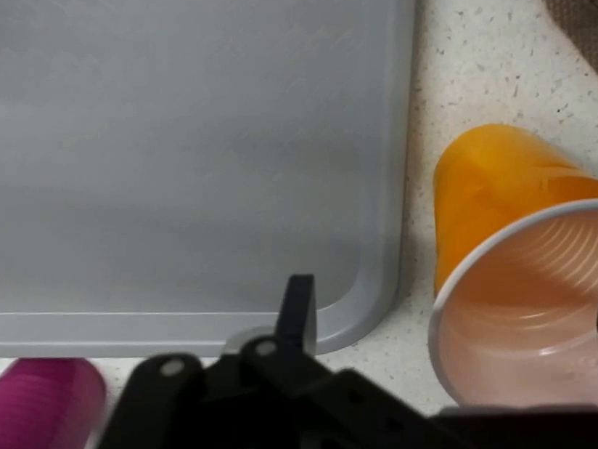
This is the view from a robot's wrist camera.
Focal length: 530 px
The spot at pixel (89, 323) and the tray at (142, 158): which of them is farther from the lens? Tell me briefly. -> The spot at pixel (89, 323) is the farther one.
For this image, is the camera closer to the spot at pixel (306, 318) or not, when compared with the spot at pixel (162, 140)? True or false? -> True
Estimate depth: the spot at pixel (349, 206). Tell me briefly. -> About 265 mm.
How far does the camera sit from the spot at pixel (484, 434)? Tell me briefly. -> The depth is 89 mm.
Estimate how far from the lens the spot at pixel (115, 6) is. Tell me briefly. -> 233 mm or so.
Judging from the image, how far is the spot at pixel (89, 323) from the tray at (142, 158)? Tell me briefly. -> They're about 110 mm apart.
